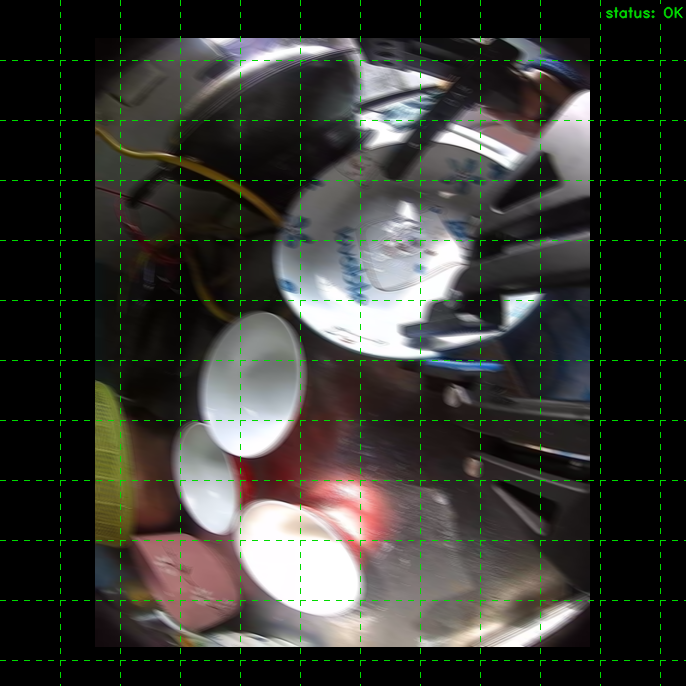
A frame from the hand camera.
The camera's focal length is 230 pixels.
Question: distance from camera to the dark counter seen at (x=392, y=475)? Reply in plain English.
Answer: In this image, the depth of the dark counter seen at (x=392, y=475) is roughly 149 mm.

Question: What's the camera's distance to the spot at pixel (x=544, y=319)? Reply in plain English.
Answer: In camera coordinates, the spot at pixel (x=544, y=319) has a depth of 141 mm.

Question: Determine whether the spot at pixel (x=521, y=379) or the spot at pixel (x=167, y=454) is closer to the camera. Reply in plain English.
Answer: Weighing the spot at pixel (x=521, y=379) against the spot at pixel (x=167, y=454) for camera distance, the nearer is the spot at pixel (x=521, y=379).

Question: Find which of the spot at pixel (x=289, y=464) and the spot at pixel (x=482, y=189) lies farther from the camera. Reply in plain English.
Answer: Looking at the spot at pixel (x=289, y=464) and the spot at pixel (x=482, y=189), the one further back is the spot at pixel (x=289, y=464).

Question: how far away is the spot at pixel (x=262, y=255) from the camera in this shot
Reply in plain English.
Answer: The camera is separated from the spot at pixel (x=262, y=255) by 265 mm.

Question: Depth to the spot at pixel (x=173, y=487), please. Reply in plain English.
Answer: The z-distance from the camera to the spot at pixel (x=173, y=487) is 204 mm.

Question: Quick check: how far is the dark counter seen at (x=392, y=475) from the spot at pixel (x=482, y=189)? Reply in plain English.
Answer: The spot at pixel (x=482, y=189) lies at a distance from the dark counter seen at (x=392, y=475) of about 229 mm.

